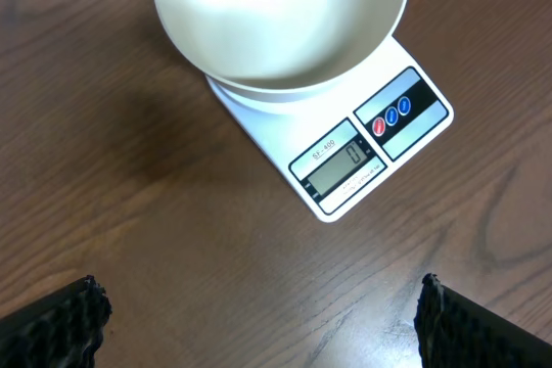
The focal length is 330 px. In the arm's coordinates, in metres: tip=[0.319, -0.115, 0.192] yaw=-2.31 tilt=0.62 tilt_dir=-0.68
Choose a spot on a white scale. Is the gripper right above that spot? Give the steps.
White scale: at (337, 138)
Going straight down, the gripper lands at: (274, 258)
Error right in the image ≈ 0.055 m
Error up in the image ≈ 0.103 m
Image right, in the arm's axes = (cos(yaw), sin(yaw)) = (cos(-2.31), sin(-2.31)) = (-0.674, -0.739)
Image up, in the arm's axes = (-sin(yaw), cos(yaw)) = (0.739, -0.674)
Move = error right * image right + error up * image up = 0.055 * (-0.674, -0.739) + 0.103 * (0.739, -0.674) = (0.039, -0.110) m
New position = tip + move = (0.319, -0.115) + (0.039, -0.110) = (0.358, -0.225) m
Length of the move = sqrt(0.039^2 + (-0.110)^2) = 0.117 m
Lined up (within 0.02 m)? 0.117 >= 0.02, so no
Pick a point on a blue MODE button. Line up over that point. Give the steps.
Blue MODE button: at (403, 102)
Going straight down, the gripper lands at: (274, 258)
Error right in the image ≈ 0.112 m
Error up in the image ≈ 0.135 m
Image right, in the arm's axes = (cos(yaw), sin(yaw)) = (cos(-2.31), sin(-2.31)) = (-0.674, -0.739)
Image up, in the arm's axes = (-sin(yaw), cos(yaw)) = (0.739, -0.674)
Move = error right * image right + error up * image up = 0.112 * (-0.674, -0.739) + 0.135 * (0.739, -0.674) = (0.024, -0.174) m
New position = tip + move = (0.319, -0.115) + (0.024, -0.174) = (0.343, -0.289) m
Length of the move = sqrt(0.024^2 + (-0.174)^2) = 0.176 m
Lined up already (within 0.02 m)? 0.176 >= 0.02, so no
